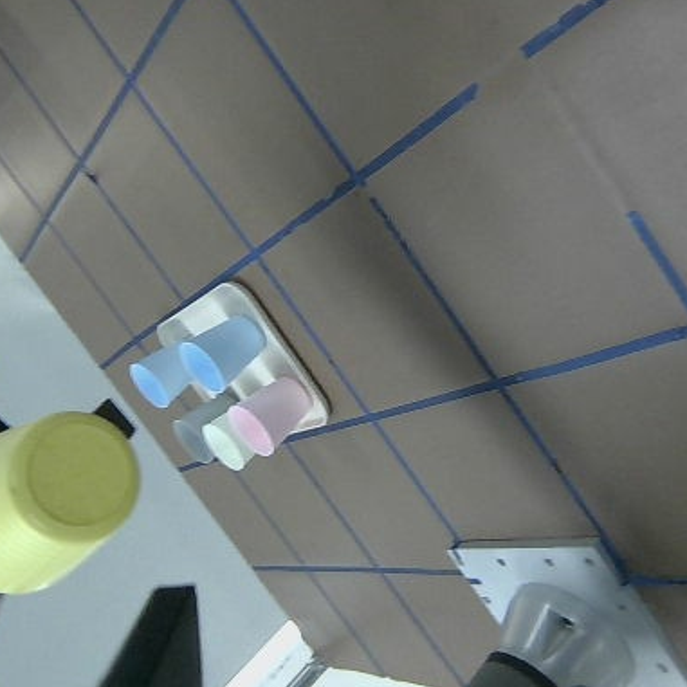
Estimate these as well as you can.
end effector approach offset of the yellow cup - 253 mm
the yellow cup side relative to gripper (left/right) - left
